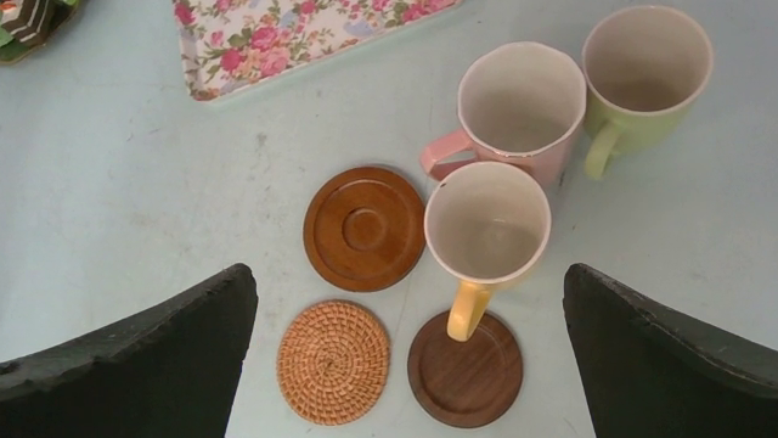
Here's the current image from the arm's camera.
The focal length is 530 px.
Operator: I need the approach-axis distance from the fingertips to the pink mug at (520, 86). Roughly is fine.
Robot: 22cm
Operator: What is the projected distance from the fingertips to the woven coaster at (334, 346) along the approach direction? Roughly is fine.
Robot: 11cm
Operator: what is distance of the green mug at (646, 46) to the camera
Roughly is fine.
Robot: 37cm
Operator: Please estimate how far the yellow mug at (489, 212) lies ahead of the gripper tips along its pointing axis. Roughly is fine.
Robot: 18cm
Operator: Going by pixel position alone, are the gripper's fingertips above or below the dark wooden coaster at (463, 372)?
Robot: Above
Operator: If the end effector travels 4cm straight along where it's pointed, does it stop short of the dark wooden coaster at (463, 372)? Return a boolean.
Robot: True
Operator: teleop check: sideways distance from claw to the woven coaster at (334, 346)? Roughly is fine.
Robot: 6cm left
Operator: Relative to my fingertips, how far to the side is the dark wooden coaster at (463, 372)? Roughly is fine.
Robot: 4cm right
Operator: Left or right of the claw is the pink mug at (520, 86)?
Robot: Right
